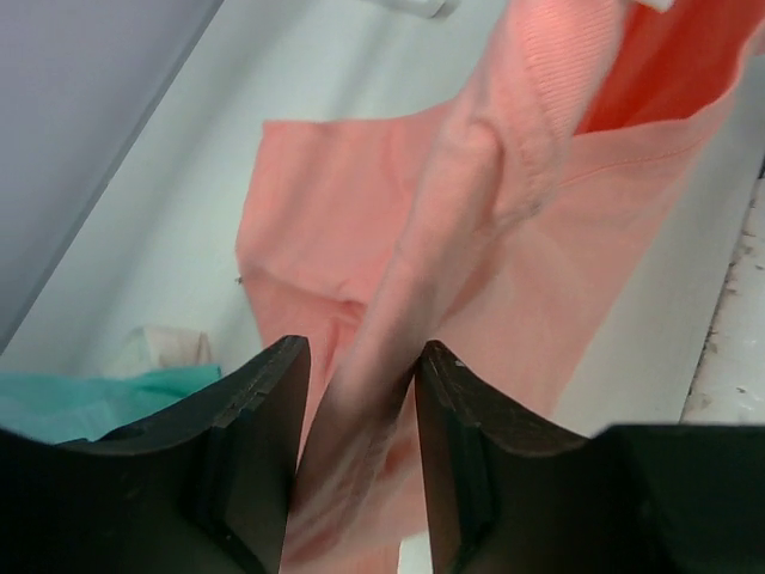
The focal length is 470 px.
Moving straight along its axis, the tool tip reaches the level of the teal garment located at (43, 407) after 84 mm.
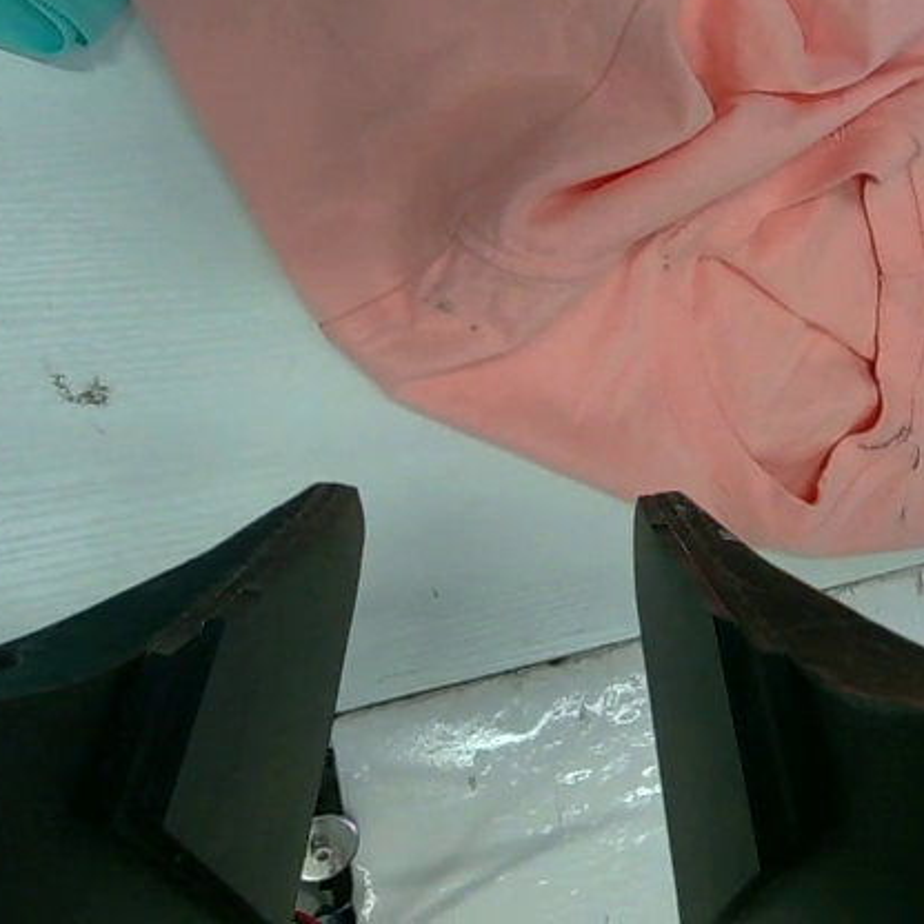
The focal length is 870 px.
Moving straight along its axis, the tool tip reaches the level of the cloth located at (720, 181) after 163 mm.
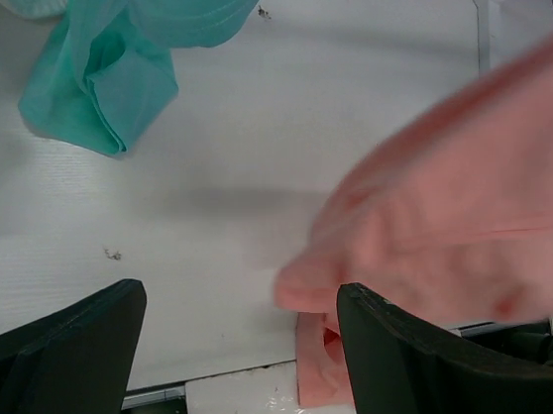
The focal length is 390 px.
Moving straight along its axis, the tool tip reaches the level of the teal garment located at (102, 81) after 245 mm.
